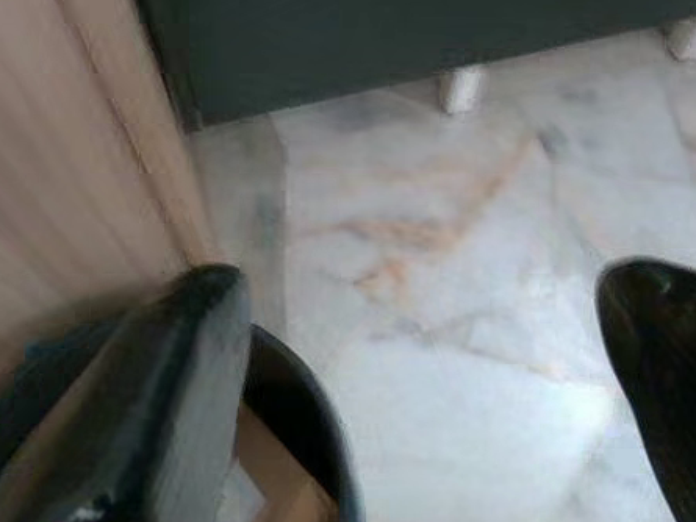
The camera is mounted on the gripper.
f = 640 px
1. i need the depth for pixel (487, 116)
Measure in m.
0.942
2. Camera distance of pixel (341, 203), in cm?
87.7
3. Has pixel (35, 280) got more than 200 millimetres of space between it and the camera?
yes
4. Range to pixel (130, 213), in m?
0.430
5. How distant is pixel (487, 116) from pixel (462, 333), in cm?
33.9
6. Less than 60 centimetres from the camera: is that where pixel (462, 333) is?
no
